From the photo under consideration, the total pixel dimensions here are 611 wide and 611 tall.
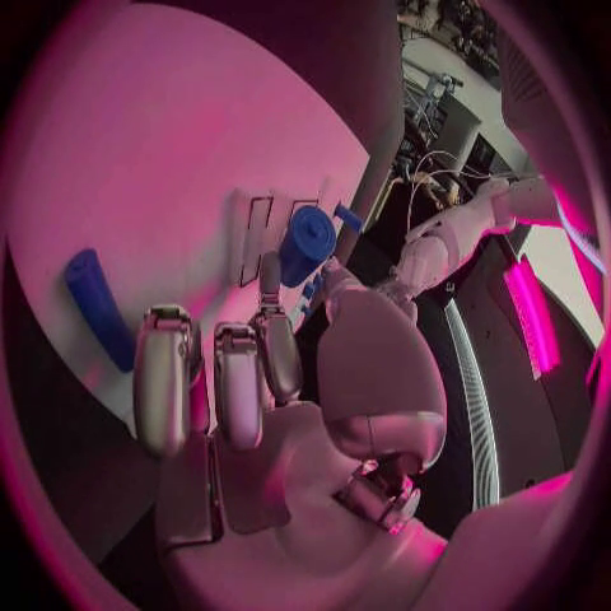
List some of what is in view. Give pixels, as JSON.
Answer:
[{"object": "short blue cylinder", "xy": [306, 243]}, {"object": "blue rod", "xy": [97, 304]}]

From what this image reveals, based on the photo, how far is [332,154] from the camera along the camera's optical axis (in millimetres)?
155

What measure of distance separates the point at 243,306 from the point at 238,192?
0.303 feet

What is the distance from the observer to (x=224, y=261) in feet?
0.359

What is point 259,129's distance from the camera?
0.248 ft

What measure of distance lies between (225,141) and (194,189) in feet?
0.081

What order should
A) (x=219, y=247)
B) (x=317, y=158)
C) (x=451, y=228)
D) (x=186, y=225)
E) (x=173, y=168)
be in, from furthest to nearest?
(x=451, y=228), (x=317, y=158), (x=219, y=247), (x=186, y=225), (x=173, y=168)

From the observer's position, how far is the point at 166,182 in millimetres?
52

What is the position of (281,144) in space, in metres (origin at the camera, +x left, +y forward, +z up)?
(0.014, 0.096, 0.087)

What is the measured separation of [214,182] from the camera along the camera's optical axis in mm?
73

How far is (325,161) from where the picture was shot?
15.0cm

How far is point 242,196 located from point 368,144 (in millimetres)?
248

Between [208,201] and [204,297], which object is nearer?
[208,201]

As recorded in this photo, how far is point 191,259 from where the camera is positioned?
0.084m

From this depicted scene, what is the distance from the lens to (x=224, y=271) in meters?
0.114

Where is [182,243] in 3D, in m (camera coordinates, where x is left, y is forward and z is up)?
(0.063, 0.075, 0.026)

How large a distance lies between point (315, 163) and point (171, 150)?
0.126 m

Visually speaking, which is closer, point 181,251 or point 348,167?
point 181,251
